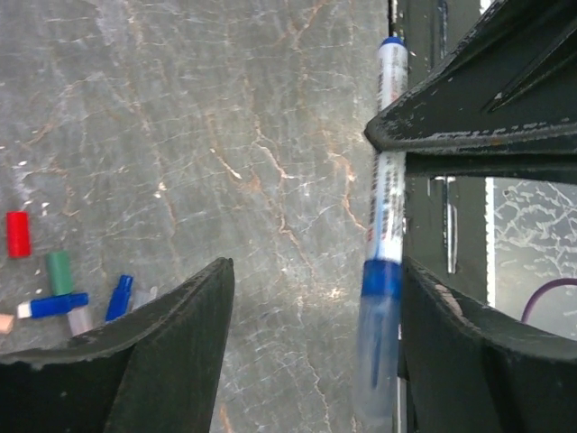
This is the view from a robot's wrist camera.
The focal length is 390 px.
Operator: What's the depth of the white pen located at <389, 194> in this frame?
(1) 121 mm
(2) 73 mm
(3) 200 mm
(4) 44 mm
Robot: 1
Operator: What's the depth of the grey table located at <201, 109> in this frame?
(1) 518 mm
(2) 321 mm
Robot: 2
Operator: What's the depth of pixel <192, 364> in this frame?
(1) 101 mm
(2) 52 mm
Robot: 1
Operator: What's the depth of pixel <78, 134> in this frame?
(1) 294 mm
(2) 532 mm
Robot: 1
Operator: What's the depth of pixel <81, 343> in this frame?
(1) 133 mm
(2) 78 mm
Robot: 2
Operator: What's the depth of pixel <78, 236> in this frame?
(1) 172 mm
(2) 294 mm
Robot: 2
